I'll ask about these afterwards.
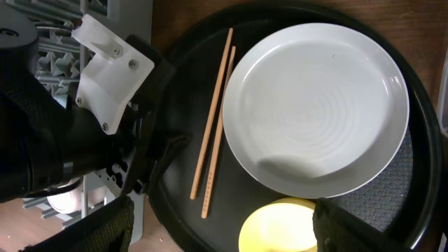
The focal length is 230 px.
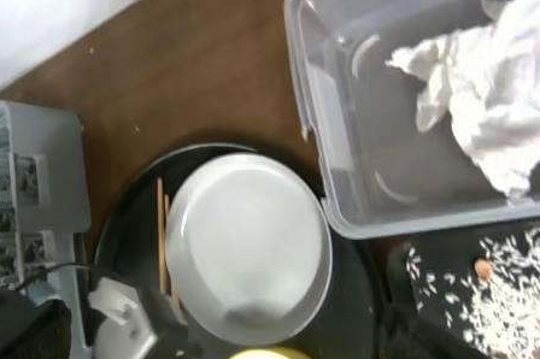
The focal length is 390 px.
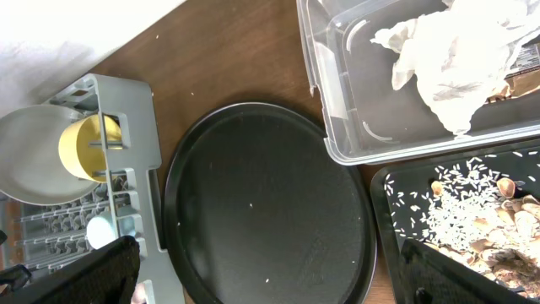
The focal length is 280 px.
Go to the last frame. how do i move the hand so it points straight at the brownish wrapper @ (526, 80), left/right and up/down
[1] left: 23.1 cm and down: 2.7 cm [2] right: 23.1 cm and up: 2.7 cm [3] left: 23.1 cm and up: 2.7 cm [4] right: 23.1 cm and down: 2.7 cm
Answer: [2]
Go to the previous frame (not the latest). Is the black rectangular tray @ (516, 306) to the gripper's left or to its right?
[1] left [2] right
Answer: [2]
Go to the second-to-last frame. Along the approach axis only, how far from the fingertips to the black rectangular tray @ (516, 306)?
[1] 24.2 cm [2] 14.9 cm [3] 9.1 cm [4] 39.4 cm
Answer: [2]
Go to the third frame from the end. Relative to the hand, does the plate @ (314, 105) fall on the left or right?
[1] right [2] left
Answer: [1]
